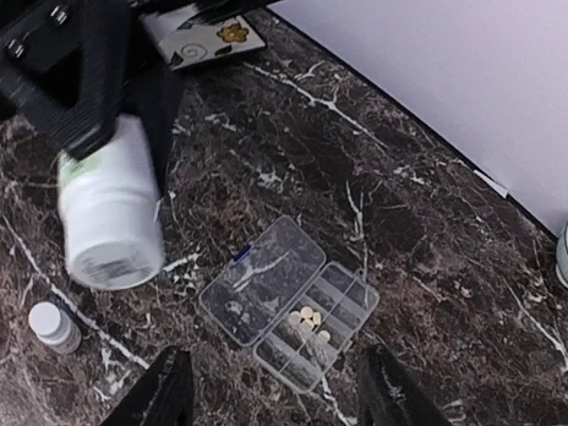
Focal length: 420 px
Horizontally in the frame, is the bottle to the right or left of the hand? left
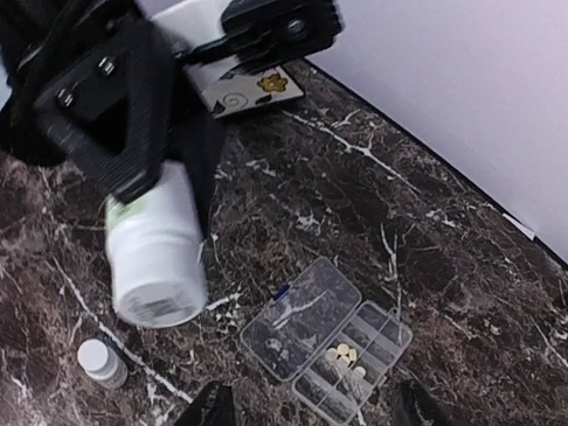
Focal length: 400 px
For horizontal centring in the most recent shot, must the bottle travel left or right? right
